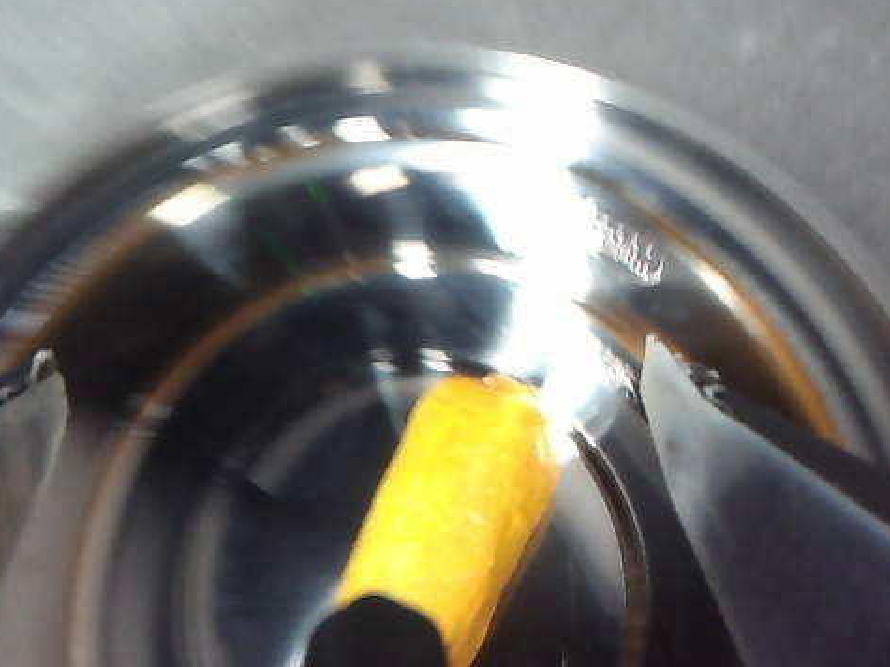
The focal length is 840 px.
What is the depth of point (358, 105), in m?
0.211
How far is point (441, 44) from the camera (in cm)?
39.1
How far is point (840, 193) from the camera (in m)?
0.315
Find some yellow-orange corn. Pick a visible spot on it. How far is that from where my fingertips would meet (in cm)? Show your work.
Where the fingertips would meet: pixel (360, 377), depth: about 13.4 cm
Yellow-orange corn: pixel (458, 499), depth: about 20.9 cm
Forward = object depth - fingertip depth = 20.9 - 13.4 = 7.5 cm
Right of the fingertips: about 2.4 cm
Down from the fingertips: about 4.5 cm
Distance = sqrt(forward^2 + right^2 + down^2) = sqrt(7.5^2 + 2.4^2 + 4.5^2) = 9.1 cm
